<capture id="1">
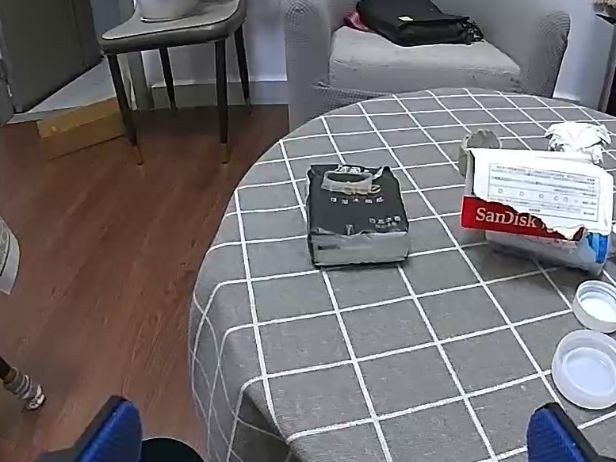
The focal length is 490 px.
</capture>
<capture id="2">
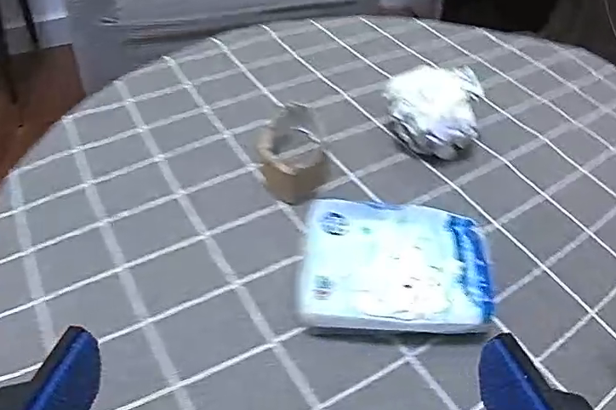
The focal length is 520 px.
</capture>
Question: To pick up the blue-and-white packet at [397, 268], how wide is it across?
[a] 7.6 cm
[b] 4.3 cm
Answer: a

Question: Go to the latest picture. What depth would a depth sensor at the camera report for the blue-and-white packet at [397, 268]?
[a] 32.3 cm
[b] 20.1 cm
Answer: b

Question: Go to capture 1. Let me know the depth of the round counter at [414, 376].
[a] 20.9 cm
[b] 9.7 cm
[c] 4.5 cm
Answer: a

